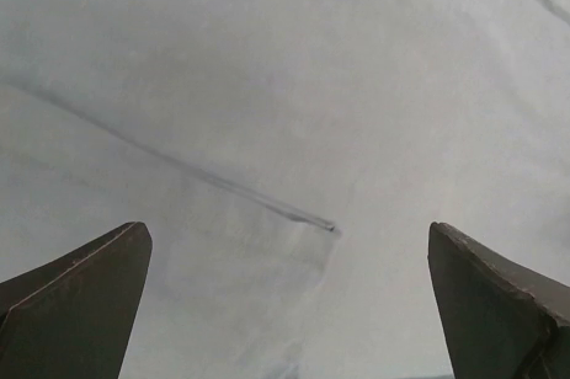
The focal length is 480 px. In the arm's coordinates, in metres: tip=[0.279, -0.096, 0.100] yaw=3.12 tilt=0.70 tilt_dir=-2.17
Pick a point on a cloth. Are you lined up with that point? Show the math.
Cloth: pixel (19, 182)
Going straight down, the gripper lands at: (210, 156)
Error right in the picture ≈ -0.081 m
Error up in the picture ≈ -0.002 m
Picture right, in the arm's axes = (cos(yaw), sin(yaw)) = (cos(3.12), sin(3.12)) = (-1.000, 0.022)
Picture up, in the arm's axes = (-sin(yaw), cos(yaw)) = (-0.022, -1.000)
Move = error right · picture right + error up · picture up = -0.081 · (-1.000, 0.022) + (-0.002) · (-0.022, -1.000) = (0.081, 0.000) m
New position = tip + move = (0.279, -0.096) + (0.081, 0.000) = (0.360, -0.096) m
Distance to move = √(0.081² + 0.000²) = 0.081 m
Lined up (within 0.02 m)? 0.081 ≥ 0.02, so no
